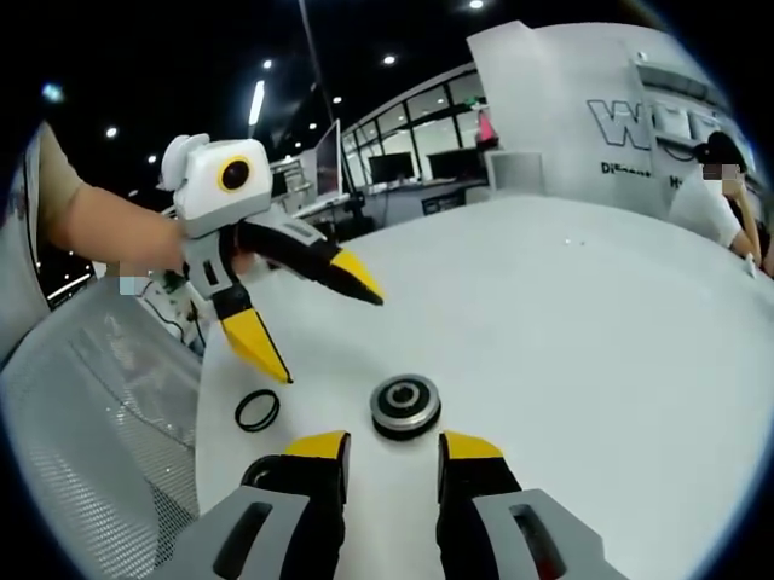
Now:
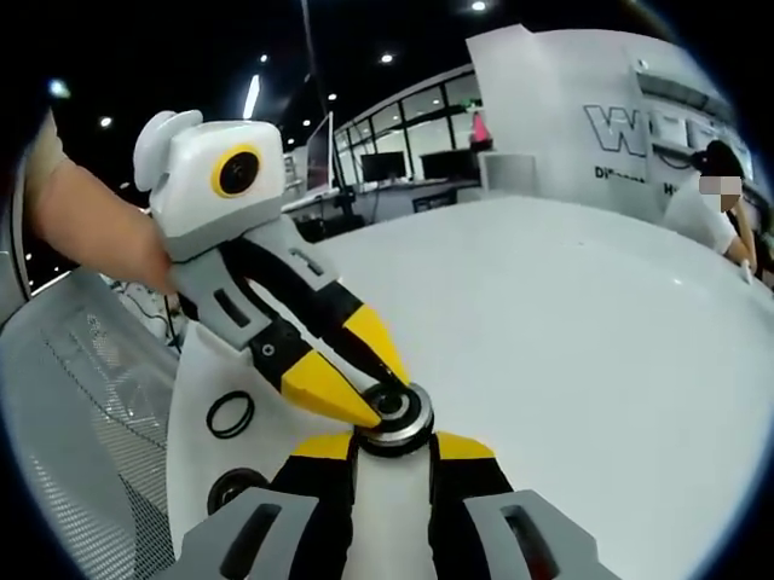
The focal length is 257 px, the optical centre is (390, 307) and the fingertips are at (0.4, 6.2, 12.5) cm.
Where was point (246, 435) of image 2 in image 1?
[273, 428]
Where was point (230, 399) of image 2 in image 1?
[257, 396]
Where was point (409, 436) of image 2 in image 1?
[419, 422]
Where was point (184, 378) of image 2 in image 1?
[209, 376]
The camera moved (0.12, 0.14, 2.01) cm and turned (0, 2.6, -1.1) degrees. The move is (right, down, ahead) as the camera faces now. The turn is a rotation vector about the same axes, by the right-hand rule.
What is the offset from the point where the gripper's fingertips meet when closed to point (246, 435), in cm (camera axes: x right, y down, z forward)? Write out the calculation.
Match in image 1: (273, 428)
Lens distortion: too large to triangulate
Estimated depth ~ 13.5 cm
Right of the camera ~ -9.6 cm
Down from the camera ~ 8.5 cm
From the fingertips = (right, down, depth) - fingertips = (-9.6, 8.5, 13.5) - (0.4, 6.2, 12.5) = (-10.0, 2.3, 1.0) cm
Would closing now pinch that exact spot? no
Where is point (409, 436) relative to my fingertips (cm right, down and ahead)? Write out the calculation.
Match in image 1: (419, 422)
Lens distortion: too large to triangulate
Estimated depth ~ 10.9 cm
Right of the camera ~ 0.9 cm
Down from the camera ~ 6.1 cm
From the fingertips = (right, down, depth) - fingertips = (0.9, 6.1, 10.9) - (0.4, 6.2, 12.5) = (0.5, -0.1, -1.6) cm
Would closing now pinch that exact spot? yes
